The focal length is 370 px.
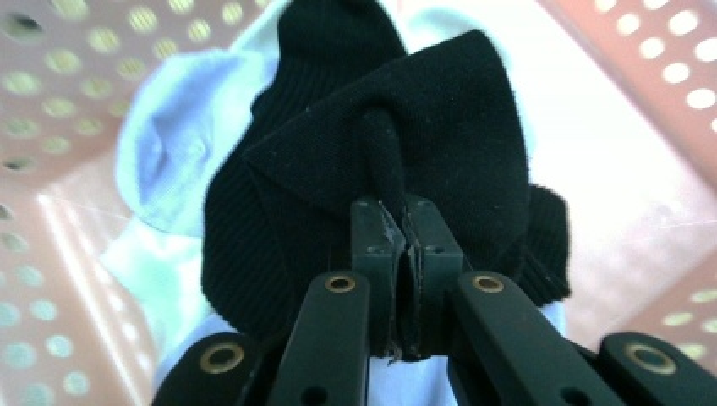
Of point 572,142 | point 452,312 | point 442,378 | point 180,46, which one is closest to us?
point 452,312

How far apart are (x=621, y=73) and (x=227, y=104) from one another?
0.19 m

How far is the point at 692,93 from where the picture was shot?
0.16 meters

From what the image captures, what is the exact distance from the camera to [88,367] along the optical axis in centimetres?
14.1

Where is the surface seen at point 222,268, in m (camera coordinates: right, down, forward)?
(-0.047, 0.023, 0.126)

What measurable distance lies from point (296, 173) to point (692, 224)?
178 millimetres

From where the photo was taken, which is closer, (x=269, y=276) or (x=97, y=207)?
(x=269, y=276)

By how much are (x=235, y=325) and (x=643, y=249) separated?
0.568 feet

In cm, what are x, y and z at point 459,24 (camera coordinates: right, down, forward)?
(4.5, -7.9, 16.3)

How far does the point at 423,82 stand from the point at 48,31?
0.12 meters

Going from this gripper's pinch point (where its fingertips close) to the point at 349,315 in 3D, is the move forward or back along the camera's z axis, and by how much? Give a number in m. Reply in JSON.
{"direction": "back", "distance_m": 0.050}

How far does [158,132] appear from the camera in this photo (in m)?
0.15

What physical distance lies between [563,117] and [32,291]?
9.34 inches

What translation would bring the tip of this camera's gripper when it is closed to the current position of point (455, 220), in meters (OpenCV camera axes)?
(0.022, -0.001, 0.002)

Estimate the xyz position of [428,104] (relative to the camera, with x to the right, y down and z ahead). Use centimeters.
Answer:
(2.1, -2.9, 10.8)

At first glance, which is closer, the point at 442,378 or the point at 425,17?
the point at 442,378

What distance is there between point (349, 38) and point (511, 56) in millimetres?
97

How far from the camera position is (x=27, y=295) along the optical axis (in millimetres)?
135

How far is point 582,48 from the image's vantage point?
18.3 cm

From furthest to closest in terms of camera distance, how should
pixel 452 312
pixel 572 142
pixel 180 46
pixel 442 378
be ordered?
pixel 572 142, pixel 180 46, pixel 442 378, pixel 452 312

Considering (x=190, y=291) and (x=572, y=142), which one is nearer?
(x=190, y=291)

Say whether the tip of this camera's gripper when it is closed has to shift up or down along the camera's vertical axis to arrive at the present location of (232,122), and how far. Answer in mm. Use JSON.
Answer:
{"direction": "up", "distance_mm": 42}

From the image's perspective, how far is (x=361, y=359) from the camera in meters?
0.05

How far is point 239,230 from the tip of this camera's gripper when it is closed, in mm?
53

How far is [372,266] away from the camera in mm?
76

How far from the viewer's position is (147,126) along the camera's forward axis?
0.15 m

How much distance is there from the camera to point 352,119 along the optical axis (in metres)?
0.11
